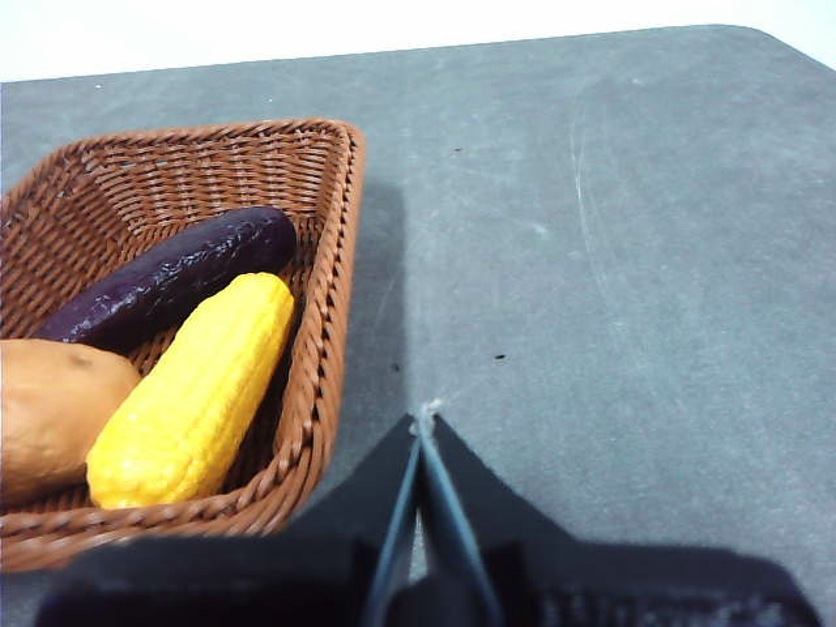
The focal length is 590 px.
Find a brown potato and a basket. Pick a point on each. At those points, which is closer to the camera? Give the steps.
Brown potato: pixel (46, 412), depth ≈ 20.2 cm
Basket: pixel (328, 261), depth ≈ 25.9 cm
Comparison: 20.2 < 25.9
Answer: brown potato
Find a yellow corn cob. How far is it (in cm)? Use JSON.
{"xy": [197, 393], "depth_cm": 21.5}
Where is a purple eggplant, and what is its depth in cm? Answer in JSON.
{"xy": [171, 277], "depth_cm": 28.8}
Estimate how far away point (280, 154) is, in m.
0.378
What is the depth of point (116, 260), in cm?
36.7
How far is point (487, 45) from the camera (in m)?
0.678
